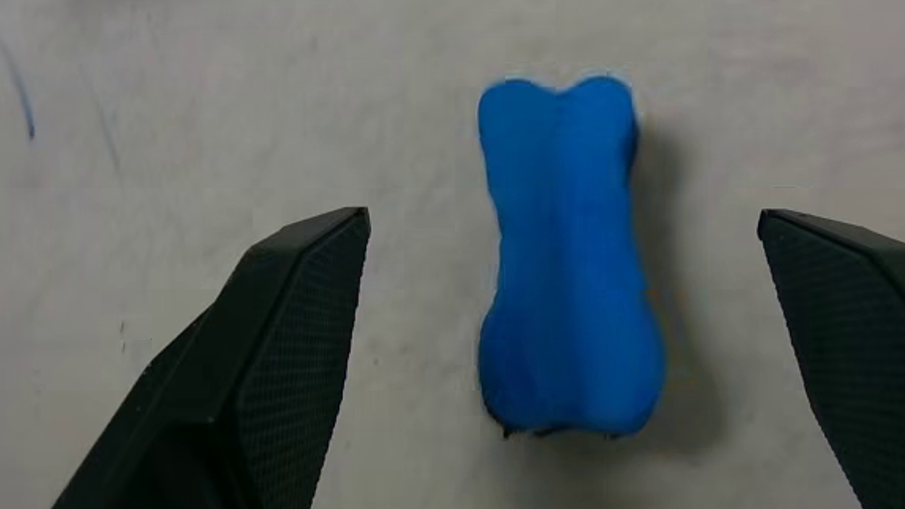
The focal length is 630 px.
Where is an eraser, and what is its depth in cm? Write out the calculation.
Pixel: (566, 258)
Opposite edges: (570, 86), (572, 429)
Size in pixels = sqrt((572 - 570)^2 + (429 - 86)^2) = 343 px
Real size: about 7.1 cm
Distance = focal length * real size / size in pixels = 630 * 7.1 / 343 = 13.0 cm
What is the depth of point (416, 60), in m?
0.171
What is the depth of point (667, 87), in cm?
15.7
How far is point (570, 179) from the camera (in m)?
0.129
